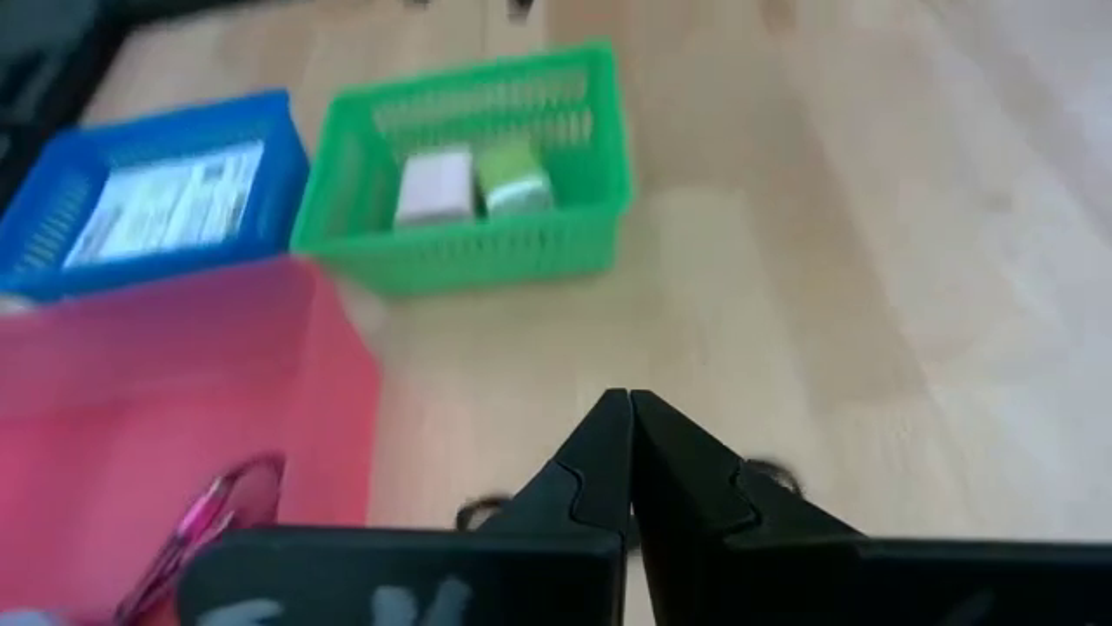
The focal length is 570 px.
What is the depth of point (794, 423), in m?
0.225
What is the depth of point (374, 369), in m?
0.268
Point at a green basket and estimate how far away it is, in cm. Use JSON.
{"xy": [546, 96], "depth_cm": 30.4}
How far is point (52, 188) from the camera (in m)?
0.322
